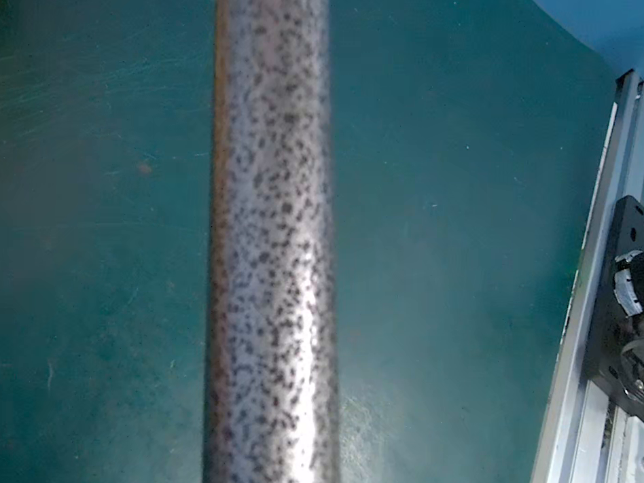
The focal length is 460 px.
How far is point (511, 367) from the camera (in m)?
0.303
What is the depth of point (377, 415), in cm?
24.9
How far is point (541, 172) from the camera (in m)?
0.386
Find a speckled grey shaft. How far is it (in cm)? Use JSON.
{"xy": [271, 475], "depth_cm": 6.1}
